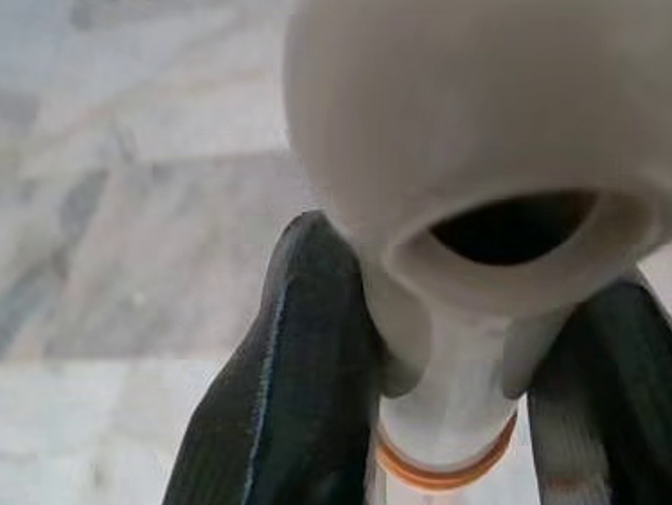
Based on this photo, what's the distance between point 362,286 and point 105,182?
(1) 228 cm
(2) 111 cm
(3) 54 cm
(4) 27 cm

(2)

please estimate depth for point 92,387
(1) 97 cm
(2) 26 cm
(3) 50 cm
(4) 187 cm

(1)

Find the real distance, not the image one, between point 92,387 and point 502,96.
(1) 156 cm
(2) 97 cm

(2)

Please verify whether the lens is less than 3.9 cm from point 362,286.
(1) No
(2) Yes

(1)

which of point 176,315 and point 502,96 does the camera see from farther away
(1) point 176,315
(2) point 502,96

(1)

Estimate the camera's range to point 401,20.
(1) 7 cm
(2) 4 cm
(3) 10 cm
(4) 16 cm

(1)

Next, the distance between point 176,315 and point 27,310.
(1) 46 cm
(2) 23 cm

(2)

